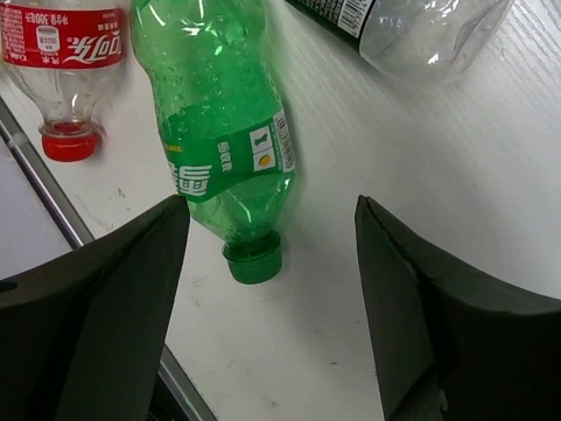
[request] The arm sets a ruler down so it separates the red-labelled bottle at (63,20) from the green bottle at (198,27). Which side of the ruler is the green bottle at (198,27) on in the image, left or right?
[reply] right
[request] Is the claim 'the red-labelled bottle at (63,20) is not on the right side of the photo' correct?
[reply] yes
